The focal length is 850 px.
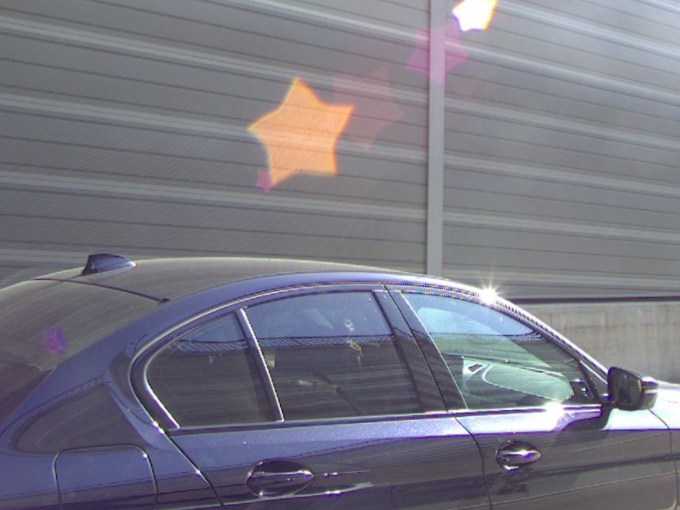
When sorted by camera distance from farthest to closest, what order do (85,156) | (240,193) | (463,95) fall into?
(463,95) → (240,193) → (85,156)

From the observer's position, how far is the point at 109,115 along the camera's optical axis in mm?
5838

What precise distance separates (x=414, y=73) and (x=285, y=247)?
2.09 meters

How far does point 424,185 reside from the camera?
7899 mm

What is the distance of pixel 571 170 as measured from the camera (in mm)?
9316

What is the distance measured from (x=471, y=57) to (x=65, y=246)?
14.5 feet

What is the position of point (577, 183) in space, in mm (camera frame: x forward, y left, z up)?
(9394, -2352, 711)

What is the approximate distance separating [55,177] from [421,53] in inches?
147

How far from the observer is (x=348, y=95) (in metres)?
7.31

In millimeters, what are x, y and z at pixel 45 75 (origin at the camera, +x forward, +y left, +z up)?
(5447, 1970, 1166)

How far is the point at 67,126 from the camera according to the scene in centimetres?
559

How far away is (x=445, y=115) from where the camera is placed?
26.4ft

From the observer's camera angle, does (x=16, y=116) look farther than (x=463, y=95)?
No

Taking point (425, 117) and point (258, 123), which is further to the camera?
point (425, 117)

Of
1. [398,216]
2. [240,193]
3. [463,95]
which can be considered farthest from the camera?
[463,95]

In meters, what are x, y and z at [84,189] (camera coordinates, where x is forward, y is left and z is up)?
(5.67, 1.76, 0.43)

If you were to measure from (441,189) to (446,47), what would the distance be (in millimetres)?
1251

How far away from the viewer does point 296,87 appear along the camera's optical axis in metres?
6.90

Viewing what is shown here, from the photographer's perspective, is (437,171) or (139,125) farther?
(437,171)

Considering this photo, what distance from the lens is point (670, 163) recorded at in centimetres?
1045

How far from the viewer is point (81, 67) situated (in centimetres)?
567

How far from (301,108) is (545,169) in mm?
3095

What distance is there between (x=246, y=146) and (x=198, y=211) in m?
0.67
